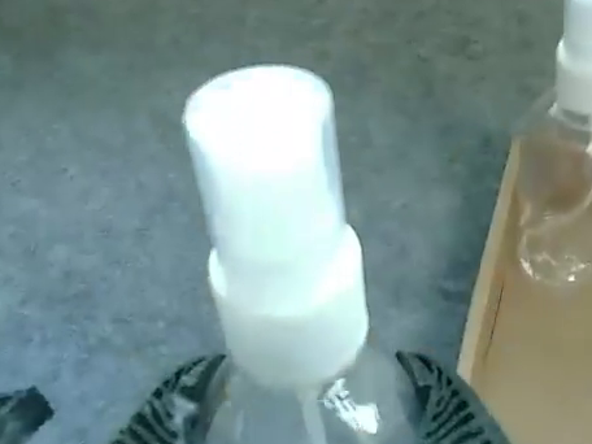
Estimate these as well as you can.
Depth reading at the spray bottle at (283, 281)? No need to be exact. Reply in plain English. The depth of the spray bottle at (283, 281) is 8 centimetres.
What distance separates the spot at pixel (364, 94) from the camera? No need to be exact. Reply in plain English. Seen from the camera, the spot at pixel (364, 94) lies at a depth of 36 centimetres.
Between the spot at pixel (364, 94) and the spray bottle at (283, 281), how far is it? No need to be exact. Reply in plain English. The straight-line distance between the spray bottle at (283, 281) and the spot at pixel (364, 94) is 30 centimetres.
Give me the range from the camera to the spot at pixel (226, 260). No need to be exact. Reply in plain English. The camera is separated from the spot at pixel (226, 260) by 8 centimetres.
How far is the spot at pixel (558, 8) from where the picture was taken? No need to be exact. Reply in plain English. From the look of it, the spot at pixel (558, 8) is 35 centimetres from the camera.
